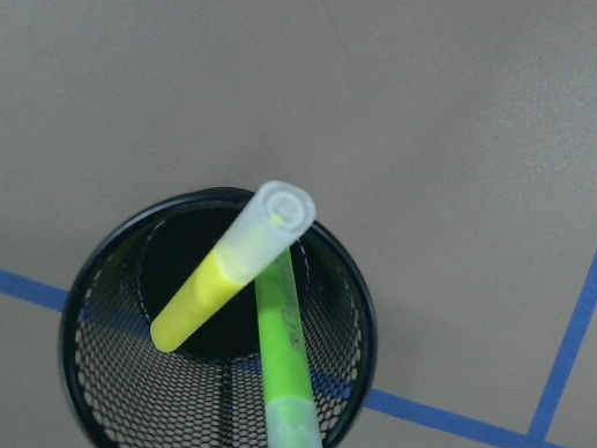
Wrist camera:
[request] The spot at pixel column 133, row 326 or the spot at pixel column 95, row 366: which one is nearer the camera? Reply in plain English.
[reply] Should be the spot at pixel column 95, row 366.
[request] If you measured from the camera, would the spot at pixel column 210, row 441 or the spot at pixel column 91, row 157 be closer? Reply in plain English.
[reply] The spot at pixel column 210, row 441, it seems.
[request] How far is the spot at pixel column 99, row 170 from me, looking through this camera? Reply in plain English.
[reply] The spot at pixel column 99, row 170 sits about 23.3 cm away.
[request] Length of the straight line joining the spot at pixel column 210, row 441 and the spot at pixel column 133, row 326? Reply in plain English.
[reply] Just about 5.9 cm.
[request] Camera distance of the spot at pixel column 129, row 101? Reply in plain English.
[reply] 23.1 cm, roughly.
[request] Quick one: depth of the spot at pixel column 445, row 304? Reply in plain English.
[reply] The camera is 26.1 cm from the spot at pixel column 445, row 304.
